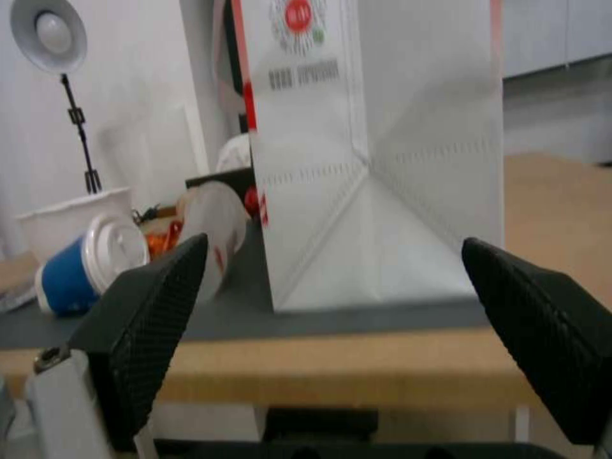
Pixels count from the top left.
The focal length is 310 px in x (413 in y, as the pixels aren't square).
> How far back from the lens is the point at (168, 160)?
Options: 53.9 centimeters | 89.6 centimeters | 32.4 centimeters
89.6 centimeters
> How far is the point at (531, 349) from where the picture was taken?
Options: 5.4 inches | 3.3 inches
3.3 inches
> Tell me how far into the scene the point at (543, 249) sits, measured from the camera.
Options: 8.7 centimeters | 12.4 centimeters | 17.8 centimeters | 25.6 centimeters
25.6 centimeters
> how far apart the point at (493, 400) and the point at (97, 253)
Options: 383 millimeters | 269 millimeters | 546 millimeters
383 millimeters
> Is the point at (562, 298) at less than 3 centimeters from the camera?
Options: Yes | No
No
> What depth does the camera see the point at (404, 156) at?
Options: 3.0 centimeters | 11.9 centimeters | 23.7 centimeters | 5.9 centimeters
23.7 centimeters
